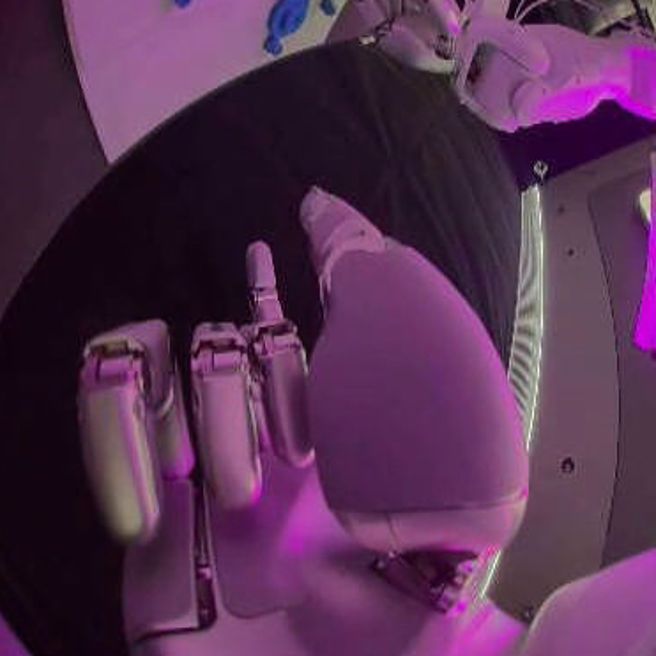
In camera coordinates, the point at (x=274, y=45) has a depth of 212 millimeters.
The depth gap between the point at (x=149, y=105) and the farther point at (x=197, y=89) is 41 millimeters.
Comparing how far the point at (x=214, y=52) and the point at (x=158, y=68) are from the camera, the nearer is the point at (x=158, y=68).
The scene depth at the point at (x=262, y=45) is 210 millimeters.
